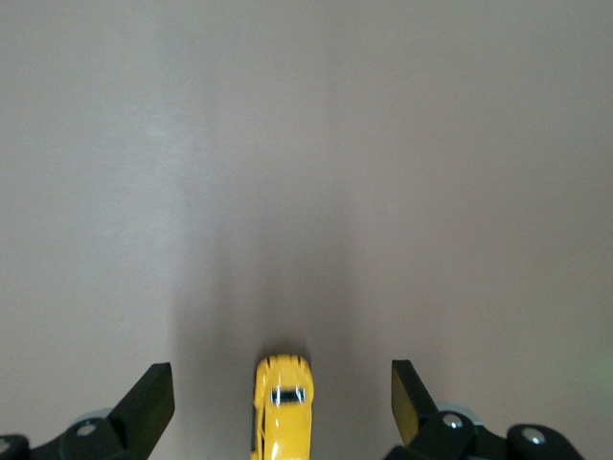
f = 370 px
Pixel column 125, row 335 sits 28cm from the camera.
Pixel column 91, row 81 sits 28cm from the camera.
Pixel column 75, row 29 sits 28cm from the camera.
